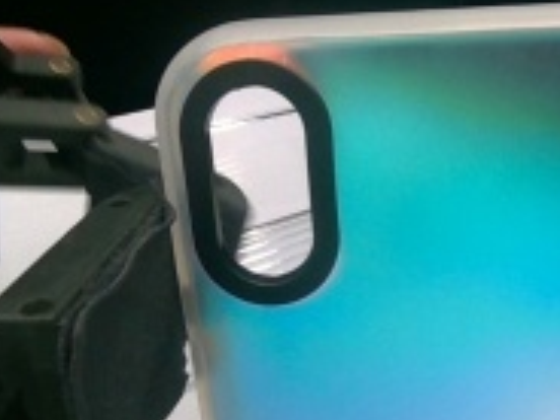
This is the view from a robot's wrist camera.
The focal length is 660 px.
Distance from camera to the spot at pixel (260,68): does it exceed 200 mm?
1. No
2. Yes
1
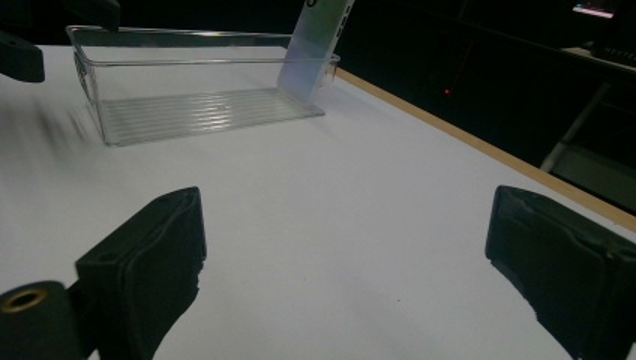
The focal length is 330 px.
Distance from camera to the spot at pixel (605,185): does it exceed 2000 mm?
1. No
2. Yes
1
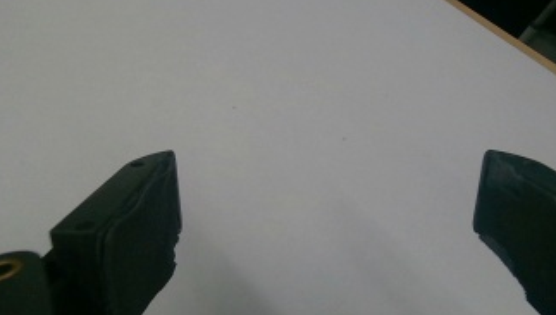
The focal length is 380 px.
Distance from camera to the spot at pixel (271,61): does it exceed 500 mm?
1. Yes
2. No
2
